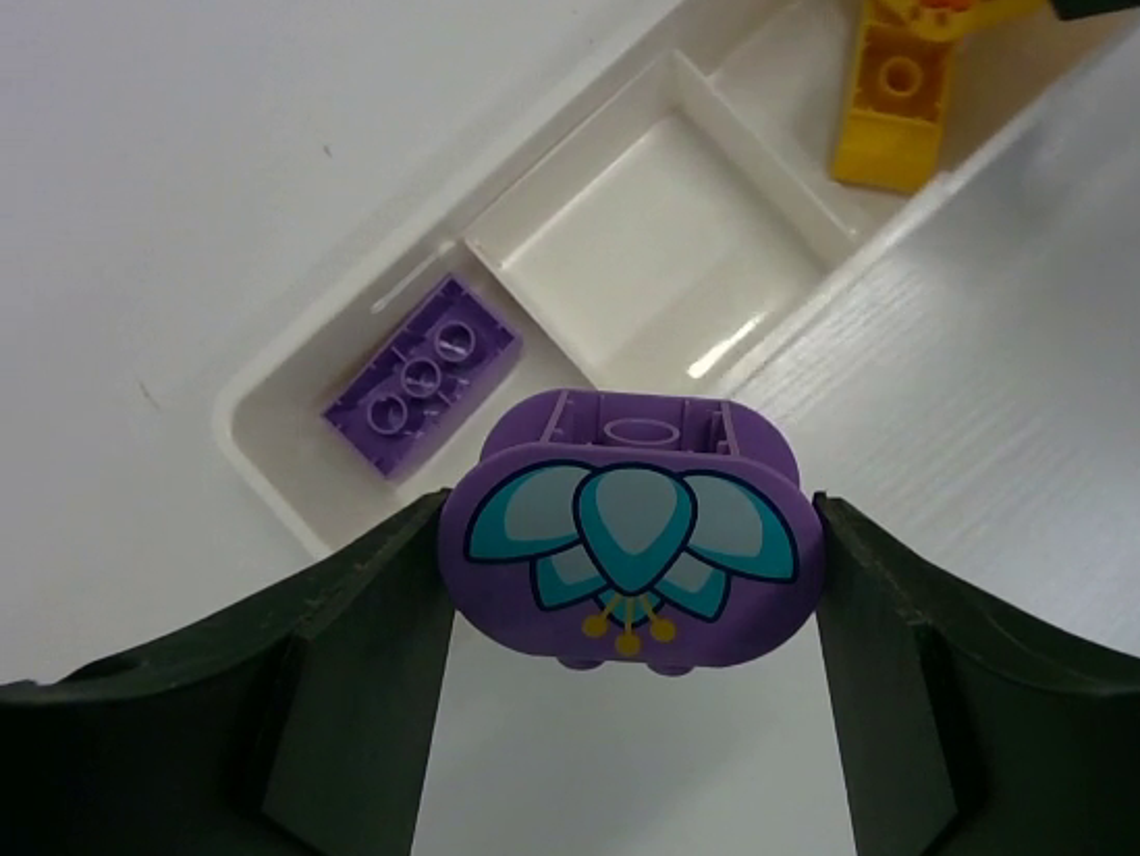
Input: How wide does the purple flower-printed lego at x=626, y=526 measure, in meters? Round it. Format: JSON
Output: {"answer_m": 0.06}
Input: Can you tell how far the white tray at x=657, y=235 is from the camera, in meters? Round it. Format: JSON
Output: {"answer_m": 0.28}
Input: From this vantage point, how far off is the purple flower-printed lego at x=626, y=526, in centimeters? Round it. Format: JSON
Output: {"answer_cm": 13}
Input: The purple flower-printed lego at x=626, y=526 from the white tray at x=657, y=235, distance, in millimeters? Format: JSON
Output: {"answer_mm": 174}
